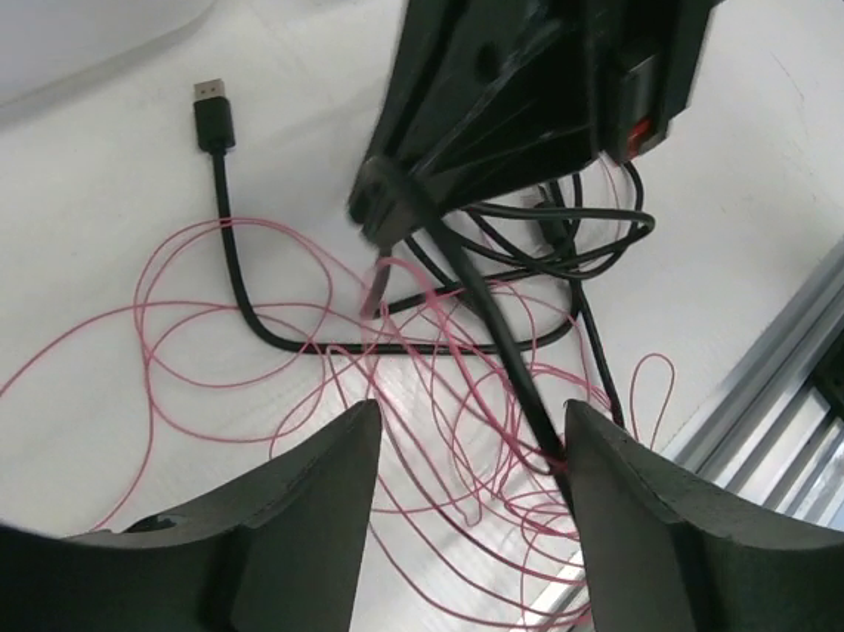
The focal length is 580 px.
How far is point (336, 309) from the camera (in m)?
0.333
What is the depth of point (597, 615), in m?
0.114
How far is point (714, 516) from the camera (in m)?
0.076
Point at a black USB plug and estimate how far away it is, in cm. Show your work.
Pixel: (212, 105)
Edges: (196, 119), (231, 115)
Apparent size = √((231 - 196)² + (119 - 115)²) = 35 px
Actual size ≈ 1.9 cm
Distance = focal length · actual size / apparent size = 580 · 1.9 / 35 = 31.5 cm
